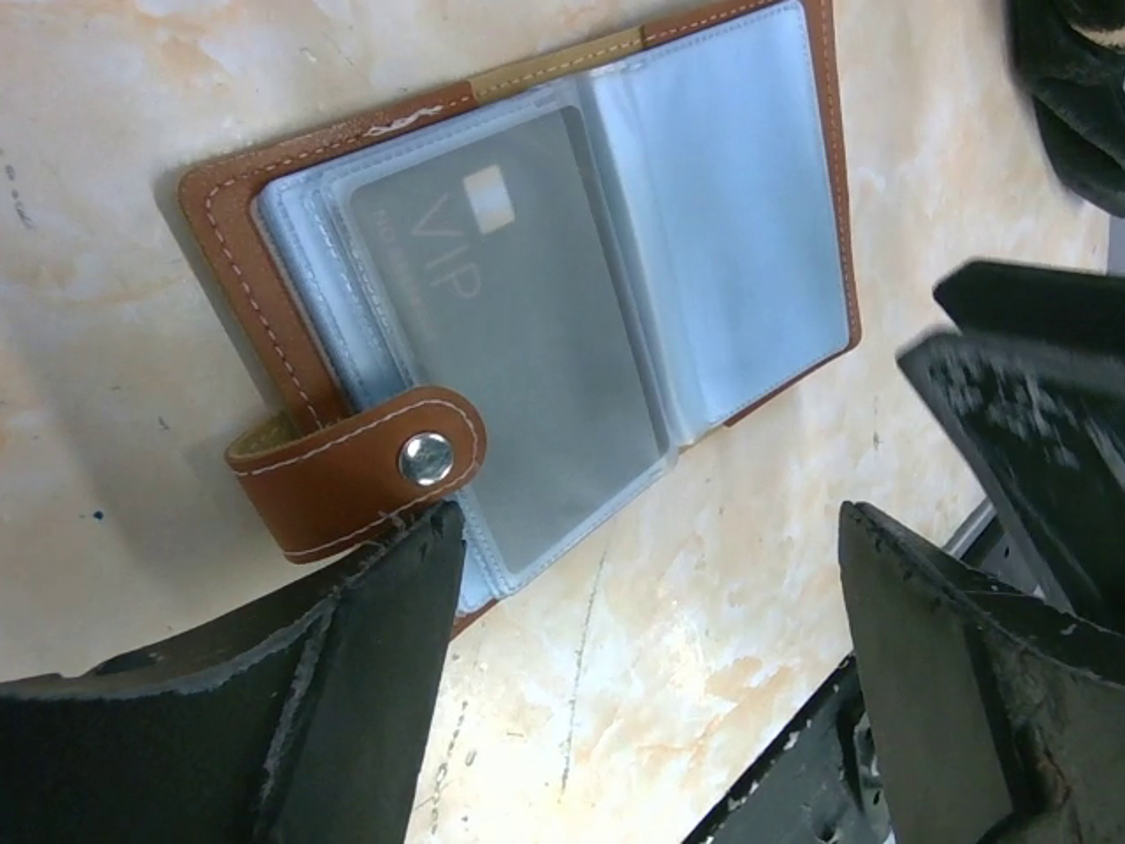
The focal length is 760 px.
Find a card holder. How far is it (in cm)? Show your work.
Position in the image: (561, 259)
Opposite edges: (494, 72), (632, 495)
Span in pixels = sqrt((632 - 494)**2 + (495 - 72)**2) = 445 px
True span ~ 9.8 cm
Distance from the camera = focal length * true span / span in pixels = 760 * 9.8 / 445 = 16.7 cm
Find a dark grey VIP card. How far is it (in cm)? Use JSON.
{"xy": [479, 229], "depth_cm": 14.2}
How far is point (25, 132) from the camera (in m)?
0.104
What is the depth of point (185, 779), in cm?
6.1
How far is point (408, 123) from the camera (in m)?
0.133
